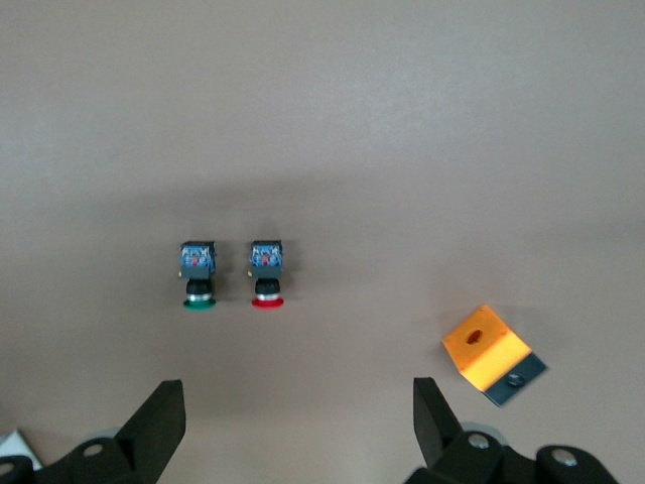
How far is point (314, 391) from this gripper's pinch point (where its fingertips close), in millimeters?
376

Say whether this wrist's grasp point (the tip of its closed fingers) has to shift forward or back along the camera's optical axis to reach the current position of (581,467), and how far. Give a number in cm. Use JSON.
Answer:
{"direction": "back", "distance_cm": 7.2}

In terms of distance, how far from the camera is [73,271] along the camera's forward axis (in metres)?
0.48

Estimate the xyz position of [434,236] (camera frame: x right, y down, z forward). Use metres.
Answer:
(0.129, -0.008, 0.458)

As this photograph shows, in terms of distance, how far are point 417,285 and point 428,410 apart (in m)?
0.36

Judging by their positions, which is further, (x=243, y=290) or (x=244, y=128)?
(x=243, y=290)

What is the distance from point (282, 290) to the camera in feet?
1.57

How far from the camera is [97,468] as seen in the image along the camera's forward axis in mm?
96

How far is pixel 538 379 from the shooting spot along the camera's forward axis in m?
0.51

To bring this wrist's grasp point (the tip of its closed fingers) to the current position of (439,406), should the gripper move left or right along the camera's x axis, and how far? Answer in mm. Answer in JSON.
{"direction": "right", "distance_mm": 48}

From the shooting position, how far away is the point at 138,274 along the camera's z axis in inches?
18.73

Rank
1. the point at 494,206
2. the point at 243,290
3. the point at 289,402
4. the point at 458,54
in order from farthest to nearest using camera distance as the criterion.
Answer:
the point at 289,402 > the point at 243,290 > the point at 494,206 > the point at 458,54

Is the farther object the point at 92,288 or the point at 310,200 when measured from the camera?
the point at 92,288

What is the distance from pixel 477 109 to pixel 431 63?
0.230ft

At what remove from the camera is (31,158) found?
44.1 cm

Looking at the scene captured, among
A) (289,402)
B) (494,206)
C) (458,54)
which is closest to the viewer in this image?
(458,54)

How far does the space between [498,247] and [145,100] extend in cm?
43.4

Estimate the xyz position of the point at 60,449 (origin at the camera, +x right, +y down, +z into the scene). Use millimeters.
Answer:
(-370, 288, 542)

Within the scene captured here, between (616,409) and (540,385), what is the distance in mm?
111

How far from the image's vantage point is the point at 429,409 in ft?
0.41

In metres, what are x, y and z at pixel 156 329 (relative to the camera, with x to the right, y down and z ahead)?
(-0.214, 0.109, 0.494)

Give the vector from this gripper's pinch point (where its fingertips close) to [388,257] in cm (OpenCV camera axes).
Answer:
(8.7, -4.3, 30.2)

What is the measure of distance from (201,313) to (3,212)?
10.20 inches

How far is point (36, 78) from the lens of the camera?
419mm

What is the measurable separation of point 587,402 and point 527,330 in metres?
0.14

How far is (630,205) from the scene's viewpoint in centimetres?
44.5

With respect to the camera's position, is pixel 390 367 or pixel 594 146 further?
pixel 390 367
